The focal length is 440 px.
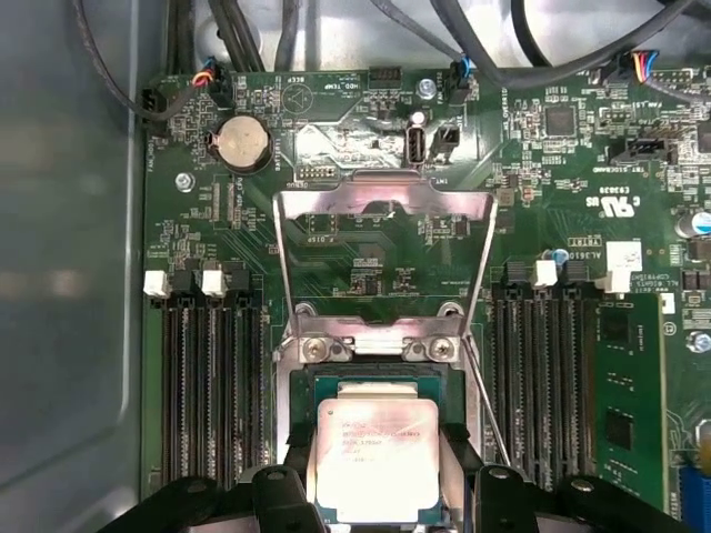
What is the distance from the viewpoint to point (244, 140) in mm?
166

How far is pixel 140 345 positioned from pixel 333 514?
95 mm

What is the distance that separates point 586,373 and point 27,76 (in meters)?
0.198

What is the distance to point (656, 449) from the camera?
131mm

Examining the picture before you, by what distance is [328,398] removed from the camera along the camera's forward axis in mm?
158

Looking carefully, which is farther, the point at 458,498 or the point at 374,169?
the point at 374,169

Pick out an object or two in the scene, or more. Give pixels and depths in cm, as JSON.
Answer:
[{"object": "round coin battery", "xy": [241, 142], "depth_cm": 16.6}, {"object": "cpu cover", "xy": [379, 199], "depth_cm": 16.8}]

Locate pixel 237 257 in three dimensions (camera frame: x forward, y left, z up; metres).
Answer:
(0.170, 0.044, 0.006)

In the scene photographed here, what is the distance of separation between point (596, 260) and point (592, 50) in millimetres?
92

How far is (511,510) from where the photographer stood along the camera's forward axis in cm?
9.1

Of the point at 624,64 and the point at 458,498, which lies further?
the point at 624,64

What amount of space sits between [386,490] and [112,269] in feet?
0.406

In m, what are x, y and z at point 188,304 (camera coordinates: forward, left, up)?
(0.162, 0.060, -0.012)

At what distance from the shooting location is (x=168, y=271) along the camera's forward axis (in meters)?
0.170

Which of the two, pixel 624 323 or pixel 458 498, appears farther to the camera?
pixel 624 323

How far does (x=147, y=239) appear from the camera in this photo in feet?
0.560

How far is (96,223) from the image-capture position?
14.5cm

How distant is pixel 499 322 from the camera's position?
0.164 meters
